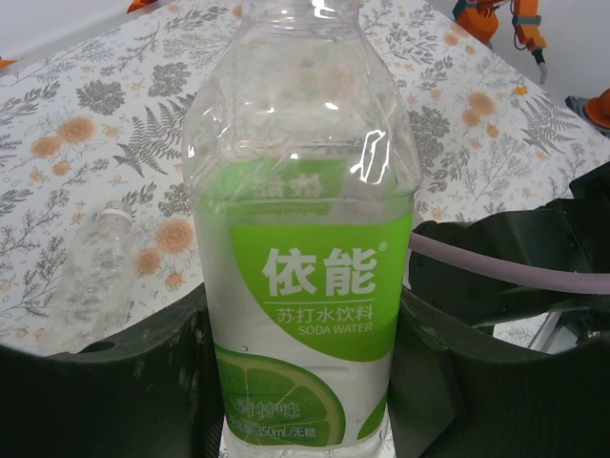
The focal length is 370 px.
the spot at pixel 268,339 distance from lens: 0.092 m
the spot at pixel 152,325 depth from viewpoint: 0.089 m
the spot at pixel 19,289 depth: 0.383 m
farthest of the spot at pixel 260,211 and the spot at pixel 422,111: The spot at pixel 422,111
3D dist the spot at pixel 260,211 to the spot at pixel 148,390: 0.041 m
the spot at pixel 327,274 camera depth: 0.086 m
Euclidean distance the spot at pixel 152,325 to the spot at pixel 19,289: 0.392 m
